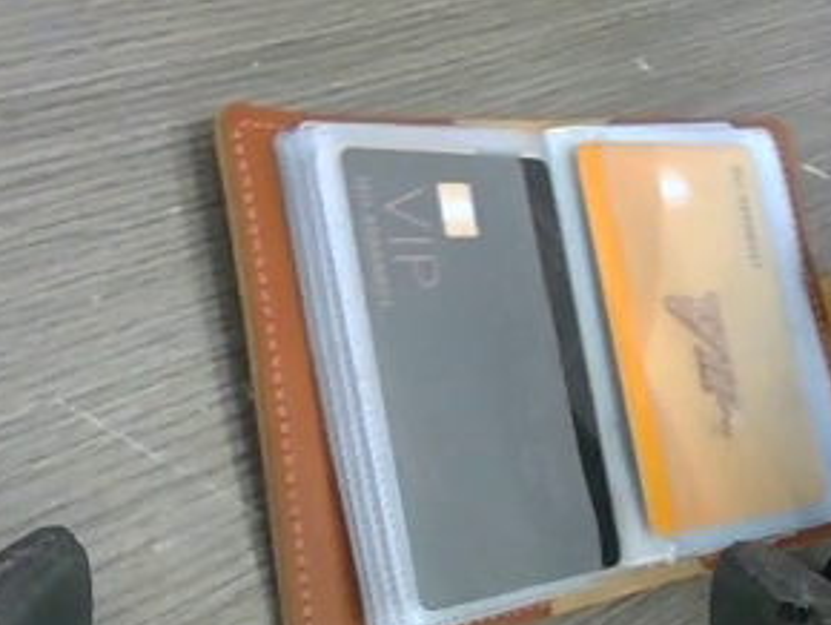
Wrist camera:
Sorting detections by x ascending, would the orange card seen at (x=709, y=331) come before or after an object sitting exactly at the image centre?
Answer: After.
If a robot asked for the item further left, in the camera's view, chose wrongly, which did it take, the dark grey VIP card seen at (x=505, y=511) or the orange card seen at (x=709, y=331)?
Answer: The orange card.
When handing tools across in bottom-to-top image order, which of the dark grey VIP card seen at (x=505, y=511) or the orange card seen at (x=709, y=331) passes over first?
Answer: The dark grey VIP card.
